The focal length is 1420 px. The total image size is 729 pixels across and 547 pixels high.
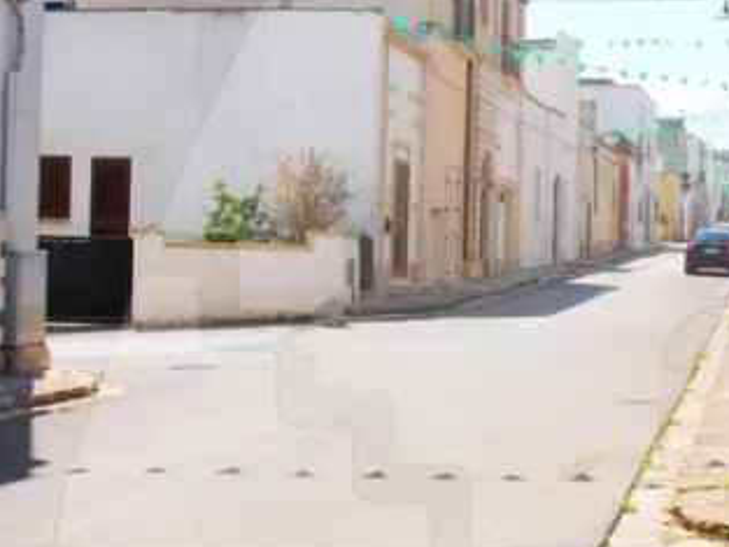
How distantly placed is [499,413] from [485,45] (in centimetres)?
2798

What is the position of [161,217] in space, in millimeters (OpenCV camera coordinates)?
(-4004, -1122, 28941)

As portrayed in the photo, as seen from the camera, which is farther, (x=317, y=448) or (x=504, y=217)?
(x=504, y=217)

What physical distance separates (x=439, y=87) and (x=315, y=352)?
16.8 metres

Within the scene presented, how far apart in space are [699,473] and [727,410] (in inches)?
137

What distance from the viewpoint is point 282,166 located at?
1097 inches

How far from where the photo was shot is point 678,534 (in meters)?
7.35

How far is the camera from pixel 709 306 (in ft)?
92.4

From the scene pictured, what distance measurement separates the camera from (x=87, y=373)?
51.2 feet

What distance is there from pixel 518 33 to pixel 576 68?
1208cm

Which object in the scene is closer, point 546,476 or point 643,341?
point 546,476

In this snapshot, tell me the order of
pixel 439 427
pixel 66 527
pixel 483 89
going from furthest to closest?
pixel 483 89, pixel 439 427, pixel 66 527

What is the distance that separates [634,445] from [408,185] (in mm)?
21536

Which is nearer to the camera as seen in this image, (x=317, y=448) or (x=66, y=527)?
(x=66, y=527)

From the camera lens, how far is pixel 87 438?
36.2 ft

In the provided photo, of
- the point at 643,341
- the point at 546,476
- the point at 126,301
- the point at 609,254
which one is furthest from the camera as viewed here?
the point at 609,254

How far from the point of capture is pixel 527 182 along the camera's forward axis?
45.4 metres

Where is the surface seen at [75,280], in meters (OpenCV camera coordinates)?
(-4.89, 0.11, 24.93)

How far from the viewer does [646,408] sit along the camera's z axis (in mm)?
12609

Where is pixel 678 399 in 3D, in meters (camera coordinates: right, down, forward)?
(3.03, 1.22, 13.49)

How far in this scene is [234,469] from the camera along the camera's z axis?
9.33 metres

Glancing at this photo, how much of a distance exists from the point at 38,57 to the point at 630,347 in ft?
27.2

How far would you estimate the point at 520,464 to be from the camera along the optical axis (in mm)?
9462
